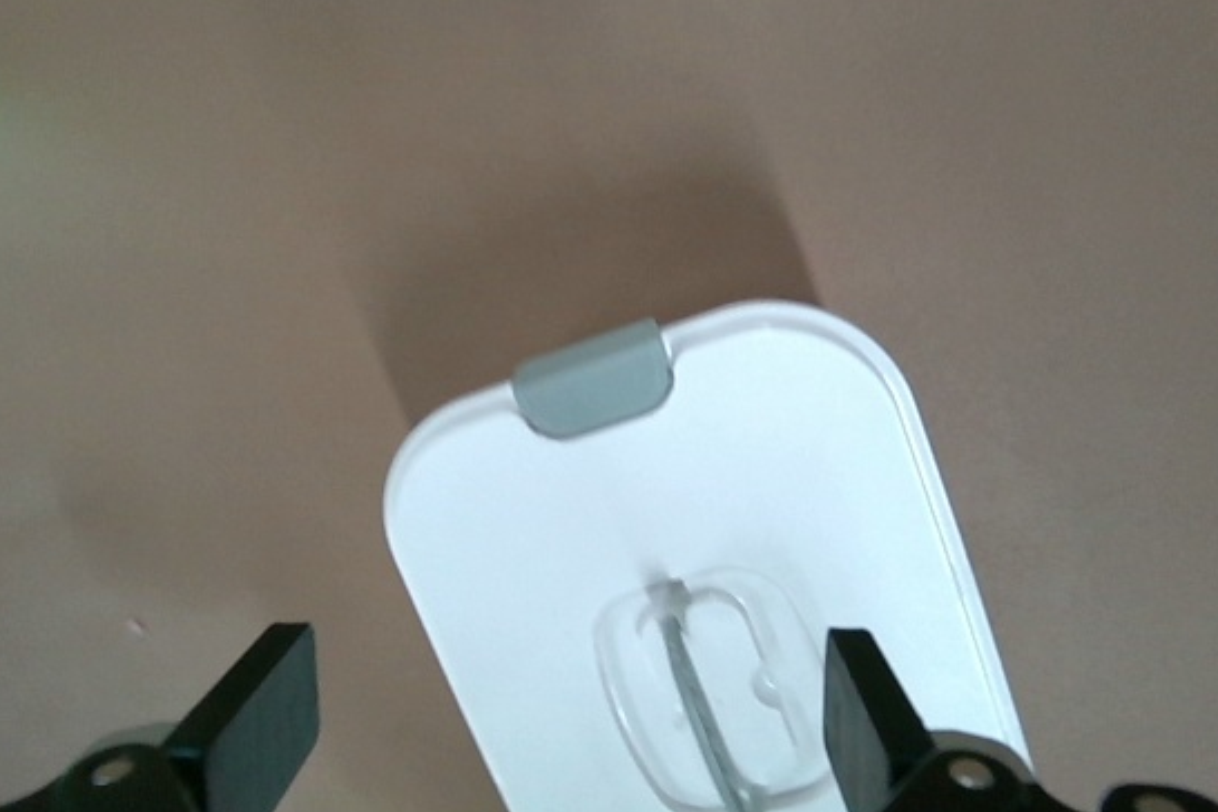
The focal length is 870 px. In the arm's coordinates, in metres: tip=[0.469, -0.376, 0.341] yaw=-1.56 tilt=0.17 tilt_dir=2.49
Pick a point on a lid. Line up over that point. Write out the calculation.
Lid: at (634, 532)
Where the gripper would land: (647, 399)
Offset right in the picture ≈ -0.007 m
Offset up in the picture ≈ -0.061 m
Picture right, in the arm's axes = (cos(yaw), sin(yaw)) = (cos(-1.56), sin(-1.56)) = (0.011, -1.000)
Picture up, in the arm's axes = (-sin(yaw), cos(yaw)) = (1.000, 0.011)
Move = offset right × picture right + offset up × picture up = -0.007 × (0.011, -1.000) + (-0.061) × (1.000, 0.011) = (-0.061, 0.006) m
Target = tip + move = (0.469, -0.376) + (-0.061, 0.006) = (0.408, -0.370) m
Length of the move = √((-0.061)² + 0.006²) = 0.061 m
Lined up already (within 0.02 m)? 0.061 ≥ 0.02, so no
